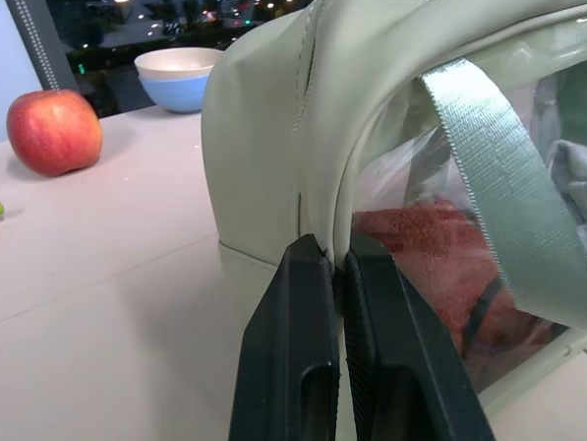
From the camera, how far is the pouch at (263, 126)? The depth is 12.1 centimeters.
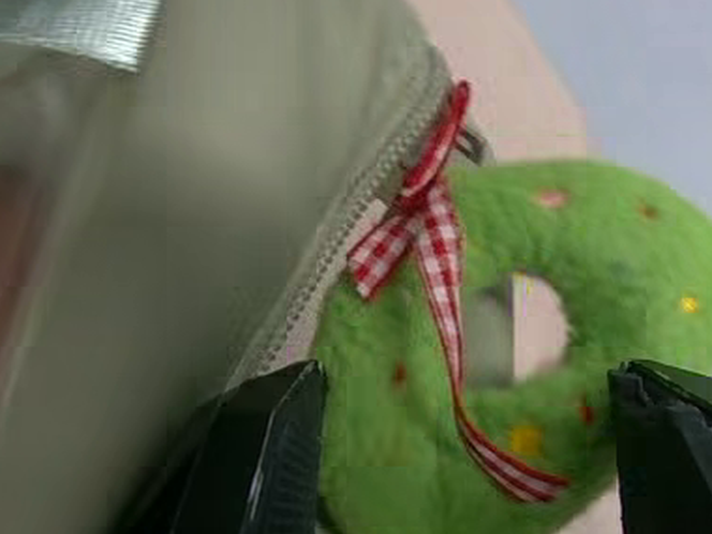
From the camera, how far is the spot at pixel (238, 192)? The depth is 8.8 centimeters.
